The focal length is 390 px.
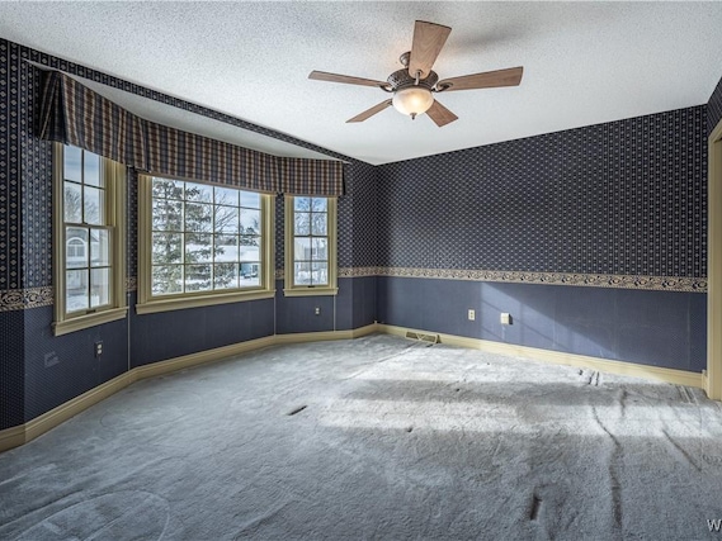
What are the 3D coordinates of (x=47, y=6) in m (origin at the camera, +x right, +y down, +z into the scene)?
(-1.70, -1.44, 2.23)

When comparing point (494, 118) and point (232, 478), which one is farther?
point (494, 118)

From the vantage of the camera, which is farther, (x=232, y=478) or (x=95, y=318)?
(x=95, y=318)

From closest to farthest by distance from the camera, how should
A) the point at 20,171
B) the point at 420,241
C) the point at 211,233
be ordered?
the point at 20,171 → the point at 211,233 → the point at 420,241

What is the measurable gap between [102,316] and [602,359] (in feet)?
15.3

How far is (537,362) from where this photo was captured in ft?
13.9

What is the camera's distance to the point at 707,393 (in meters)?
3.17

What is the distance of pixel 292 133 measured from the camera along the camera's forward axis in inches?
169

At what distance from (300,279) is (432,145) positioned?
2.39 metres

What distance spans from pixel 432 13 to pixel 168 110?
2460mm

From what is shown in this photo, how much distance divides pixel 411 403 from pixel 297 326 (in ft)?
7.95

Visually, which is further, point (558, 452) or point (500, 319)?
point (500, 319)

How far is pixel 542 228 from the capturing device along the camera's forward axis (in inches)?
171

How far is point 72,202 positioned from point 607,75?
4.13 meters

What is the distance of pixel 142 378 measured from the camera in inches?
151

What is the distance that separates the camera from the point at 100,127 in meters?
3.19

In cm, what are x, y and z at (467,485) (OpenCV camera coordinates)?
(56, 112, 203)

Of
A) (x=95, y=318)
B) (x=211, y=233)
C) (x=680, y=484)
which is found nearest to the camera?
(x=680, y=484)

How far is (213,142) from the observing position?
4.33 meters

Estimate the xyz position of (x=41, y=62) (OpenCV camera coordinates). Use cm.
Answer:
(-211, -138, 271)

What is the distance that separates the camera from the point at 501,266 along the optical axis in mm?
4672

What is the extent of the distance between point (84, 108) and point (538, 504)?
389cm

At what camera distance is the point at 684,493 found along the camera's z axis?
191 cm
